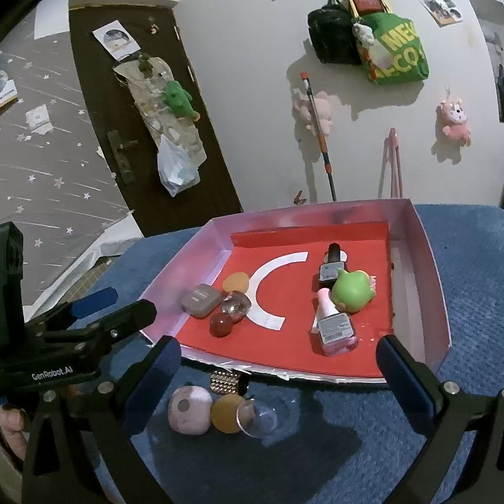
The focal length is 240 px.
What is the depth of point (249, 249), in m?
0.40
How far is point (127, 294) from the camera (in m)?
0.41
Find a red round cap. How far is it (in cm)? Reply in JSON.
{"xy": [226, 316], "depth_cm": 26.3}
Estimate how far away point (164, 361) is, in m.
0.09
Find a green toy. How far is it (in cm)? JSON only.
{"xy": [352, 291], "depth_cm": 22.6}
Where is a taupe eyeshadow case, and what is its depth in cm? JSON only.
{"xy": [201, 301], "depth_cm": 30.2}
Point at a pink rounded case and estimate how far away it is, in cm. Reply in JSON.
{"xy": [189, 413], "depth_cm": 17.5}
